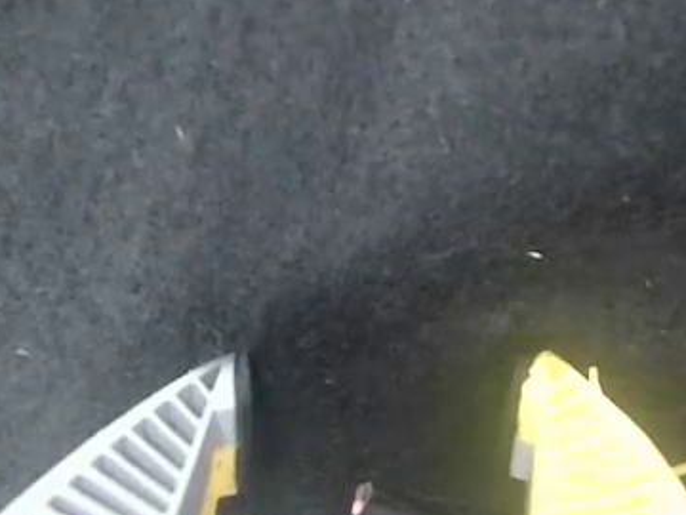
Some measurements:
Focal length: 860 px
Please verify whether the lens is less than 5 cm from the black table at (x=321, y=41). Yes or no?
no
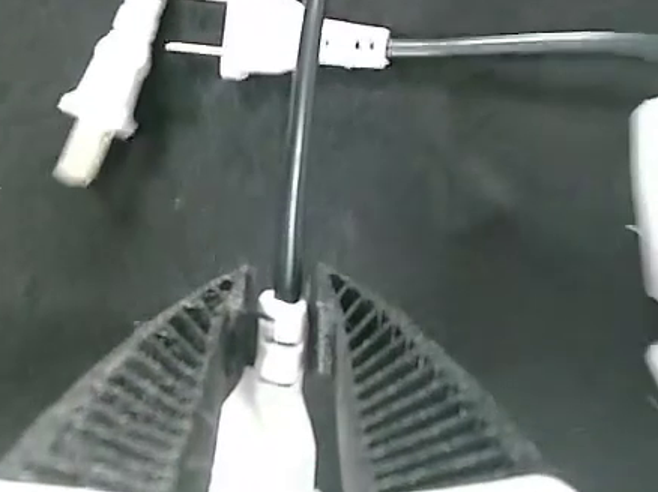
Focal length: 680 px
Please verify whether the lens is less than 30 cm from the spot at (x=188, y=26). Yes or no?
yes
